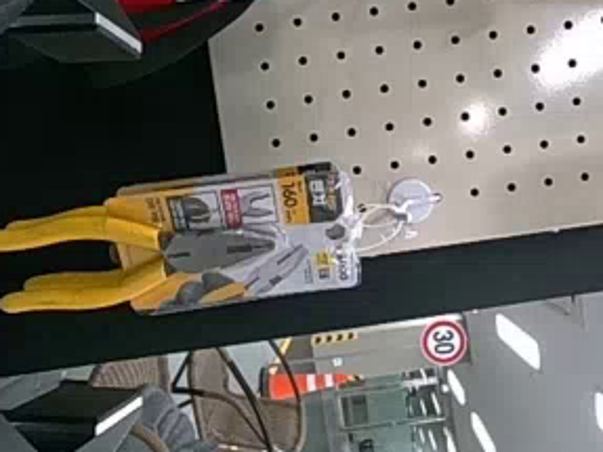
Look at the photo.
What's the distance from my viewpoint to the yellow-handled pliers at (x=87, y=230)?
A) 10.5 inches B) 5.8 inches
A) 10.5 inches
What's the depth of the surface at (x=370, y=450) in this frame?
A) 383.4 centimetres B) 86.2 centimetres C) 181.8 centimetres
A) 383.4 centimetres
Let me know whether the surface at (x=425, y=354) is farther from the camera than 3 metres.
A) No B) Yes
B) Yes
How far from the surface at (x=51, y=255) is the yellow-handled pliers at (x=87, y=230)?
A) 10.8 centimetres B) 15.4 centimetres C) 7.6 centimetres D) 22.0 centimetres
B) 15.4 centimetres
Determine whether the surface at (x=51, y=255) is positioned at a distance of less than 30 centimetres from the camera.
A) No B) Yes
A) No
